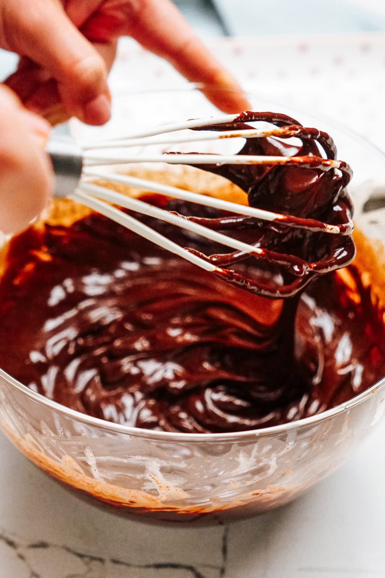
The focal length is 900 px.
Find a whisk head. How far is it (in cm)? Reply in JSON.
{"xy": [252, 229], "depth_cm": 39.5}
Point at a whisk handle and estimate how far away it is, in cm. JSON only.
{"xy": [65, 163], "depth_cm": 31.9}
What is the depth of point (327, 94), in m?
0.577
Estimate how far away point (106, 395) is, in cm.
42.3
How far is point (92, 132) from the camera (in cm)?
51.0
